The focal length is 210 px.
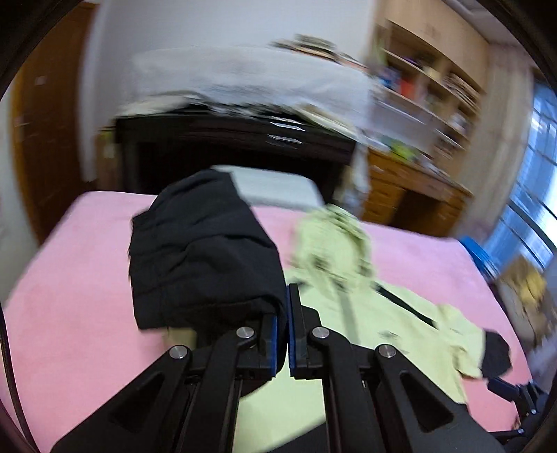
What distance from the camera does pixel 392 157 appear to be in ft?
3.649

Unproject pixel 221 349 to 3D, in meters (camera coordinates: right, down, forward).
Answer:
(-0.020, 0.041, 0.067)

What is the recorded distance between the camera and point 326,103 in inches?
40.37

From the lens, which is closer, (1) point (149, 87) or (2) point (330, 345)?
(2) point (330, 345)

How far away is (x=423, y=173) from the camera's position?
3.837 feet

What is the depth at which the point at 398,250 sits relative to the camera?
0.553 m

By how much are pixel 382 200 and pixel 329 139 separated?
0.580 metres

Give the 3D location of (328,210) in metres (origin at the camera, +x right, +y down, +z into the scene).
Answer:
(0.140, -0.067, 0.573)

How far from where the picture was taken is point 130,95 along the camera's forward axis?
882mm

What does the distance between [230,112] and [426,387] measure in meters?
1.211

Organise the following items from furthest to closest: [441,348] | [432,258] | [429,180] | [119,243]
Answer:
[429,180] > [432,258] > [119,243] > [441,348]

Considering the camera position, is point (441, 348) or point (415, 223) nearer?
point (441, 348)

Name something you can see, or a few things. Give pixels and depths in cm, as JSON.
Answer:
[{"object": "black cuff", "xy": [205, 258], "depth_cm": 10.1}]

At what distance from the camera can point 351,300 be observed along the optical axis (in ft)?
1.282

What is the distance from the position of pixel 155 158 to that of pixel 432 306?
1.546 m

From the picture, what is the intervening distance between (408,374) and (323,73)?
133.1 cm

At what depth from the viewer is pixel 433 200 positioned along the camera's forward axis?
140.2 centimetres

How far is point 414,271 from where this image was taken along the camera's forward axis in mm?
494
